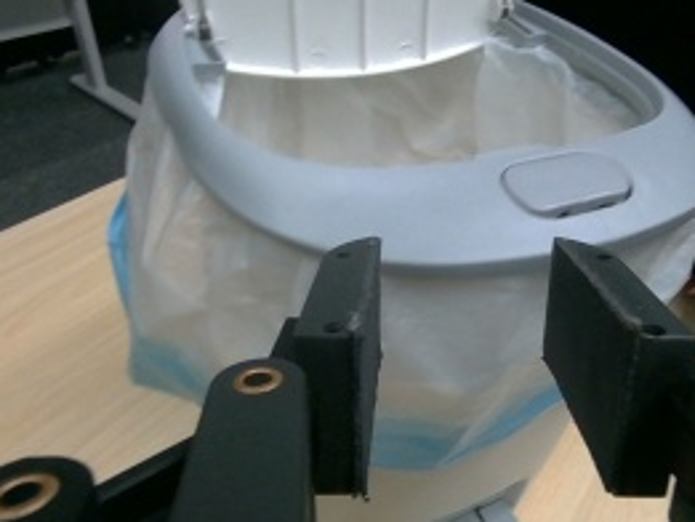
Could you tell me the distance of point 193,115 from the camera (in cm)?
17.7

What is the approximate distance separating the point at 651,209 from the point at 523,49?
0.137 m

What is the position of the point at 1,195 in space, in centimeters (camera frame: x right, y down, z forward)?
(-91.5, -17.6, 163.9)

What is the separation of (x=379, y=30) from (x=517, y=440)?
194mm

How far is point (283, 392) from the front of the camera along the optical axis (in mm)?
66

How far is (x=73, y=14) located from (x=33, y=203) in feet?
2.213

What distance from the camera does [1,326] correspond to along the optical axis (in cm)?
44.0

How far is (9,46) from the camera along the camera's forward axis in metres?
2.133

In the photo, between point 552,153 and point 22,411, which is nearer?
point 552,153

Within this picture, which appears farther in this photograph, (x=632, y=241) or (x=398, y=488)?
(x=398, y=488)

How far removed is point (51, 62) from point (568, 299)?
2.559 metres

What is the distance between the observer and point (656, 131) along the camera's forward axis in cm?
18.1

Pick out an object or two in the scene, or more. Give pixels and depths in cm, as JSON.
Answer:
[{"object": "grey-rimmed white pedal bin", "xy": [411, 209], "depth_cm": 14.7}]

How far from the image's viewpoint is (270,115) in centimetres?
28.6

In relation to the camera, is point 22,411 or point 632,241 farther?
point 22,411

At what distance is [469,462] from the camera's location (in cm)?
24.3

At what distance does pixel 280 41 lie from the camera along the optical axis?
25.0 centimetres

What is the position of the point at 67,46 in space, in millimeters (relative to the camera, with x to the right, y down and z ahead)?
(-1043, -810, 2272)
